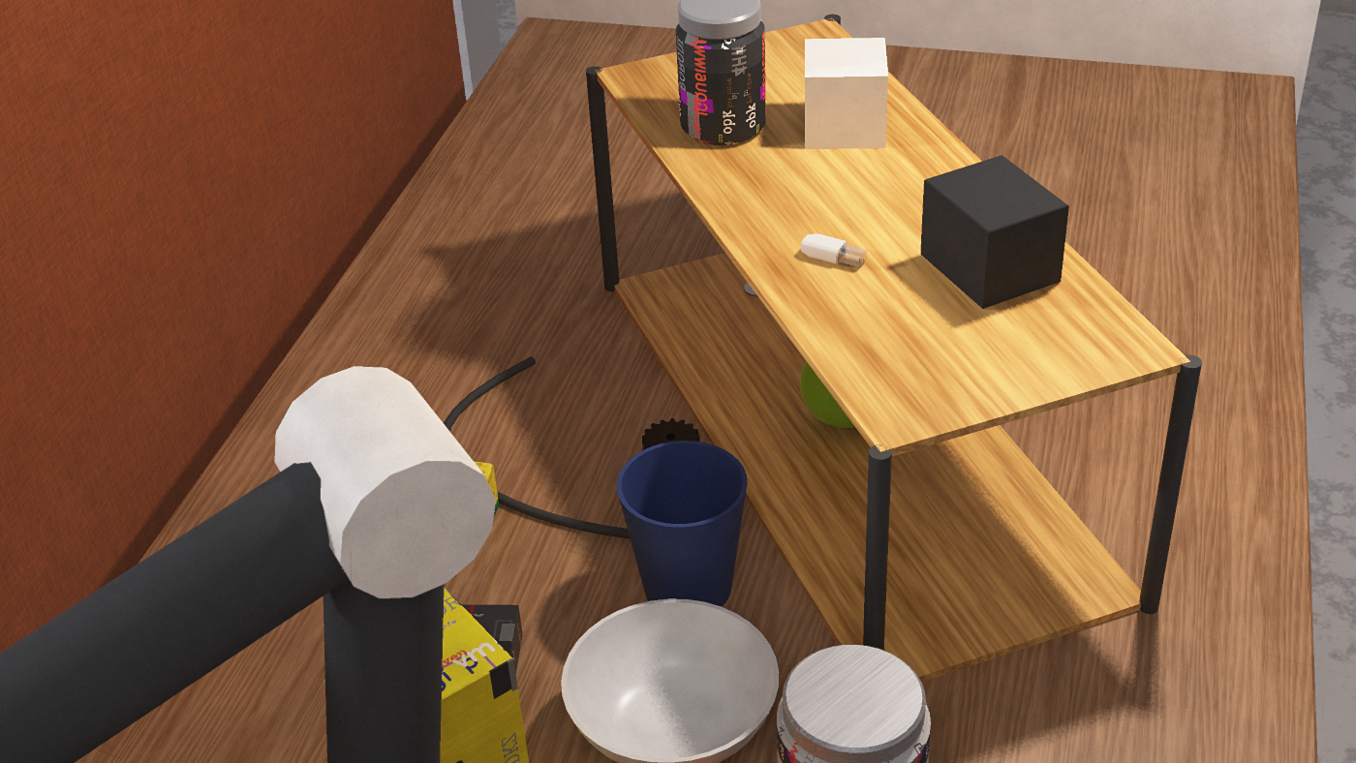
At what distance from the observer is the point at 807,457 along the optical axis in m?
1.28

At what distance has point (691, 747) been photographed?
3.519ft

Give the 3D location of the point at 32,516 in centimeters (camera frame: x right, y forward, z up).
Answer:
(-46.8, 126.1, -9.8)

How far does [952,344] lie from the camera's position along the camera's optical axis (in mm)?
1052

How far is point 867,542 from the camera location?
101.6cm

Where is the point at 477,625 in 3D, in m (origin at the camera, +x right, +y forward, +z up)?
(-0.114, 0.994, -0.140)

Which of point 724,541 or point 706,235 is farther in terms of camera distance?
point 706,235

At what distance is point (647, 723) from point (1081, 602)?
30.1cm

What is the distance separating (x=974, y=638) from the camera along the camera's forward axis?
1131mm

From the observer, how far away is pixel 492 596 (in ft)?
3.90

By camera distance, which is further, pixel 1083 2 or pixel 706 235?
pixel 1083 2

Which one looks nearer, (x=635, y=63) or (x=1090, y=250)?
(x=635, y=63)

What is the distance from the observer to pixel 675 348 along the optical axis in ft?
4.57

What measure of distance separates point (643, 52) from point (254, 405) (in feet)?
2.11

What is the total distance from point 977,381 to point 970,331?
0.05 metres

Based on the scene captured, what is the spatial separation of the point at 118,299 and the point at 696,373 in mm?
449

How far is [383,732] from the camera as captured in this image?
0.83 metres
